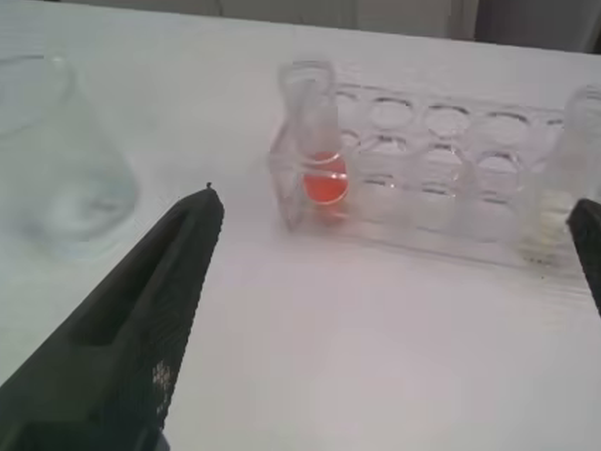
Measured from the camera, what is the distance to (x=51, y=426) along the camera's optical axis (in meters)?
0.067

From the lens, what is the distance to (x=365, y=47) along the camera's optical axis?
42.9 centimetres

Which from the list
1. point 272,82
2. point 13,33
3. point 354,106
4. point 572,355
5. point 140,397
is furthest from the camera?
point 13,33

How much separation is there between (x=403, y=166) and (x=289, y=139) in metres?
0.072

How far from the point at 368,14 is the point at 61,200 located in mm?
1005

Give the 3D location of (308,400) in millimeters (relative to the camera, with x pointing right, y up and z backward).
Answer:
(5, -98, -257)

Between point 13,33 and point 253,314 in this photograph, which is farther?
point 13,33

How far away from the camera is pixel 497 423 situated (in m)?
0.234

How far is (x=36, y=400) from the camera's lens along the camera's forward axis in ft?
0.231

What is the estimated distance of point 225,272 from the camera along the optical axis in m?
0.313

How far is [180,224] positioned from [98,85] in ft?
1.283

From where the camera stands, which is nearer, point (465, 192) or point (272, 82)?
point (465, 192)

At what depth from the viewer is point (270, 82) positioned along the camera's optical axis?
41.7cm

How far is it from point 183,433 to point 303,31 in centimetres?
36.7

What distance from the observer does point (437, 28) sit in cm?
90.2

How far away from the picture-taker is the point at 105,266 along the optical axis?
1.082 feet

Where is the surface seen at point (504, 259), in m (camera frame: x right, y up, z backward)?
(0.133, -0.022, -0.285)

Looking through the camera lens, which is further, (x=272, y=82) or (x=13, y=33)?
(x=13, y=33)

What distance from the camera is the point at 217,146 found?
0.380 metres

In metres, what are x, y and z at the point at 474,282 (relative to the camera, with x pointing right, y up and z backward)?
(0.111, -0.036, -0.281)

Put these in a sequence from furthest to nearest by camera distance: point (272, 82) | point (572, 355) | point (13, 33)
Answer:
point (13, 33) → point (272, 82) → point (572, 355)

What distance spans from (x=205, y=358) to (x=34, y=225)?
0.176 meters

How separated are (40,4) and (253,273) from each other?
0.440 metres
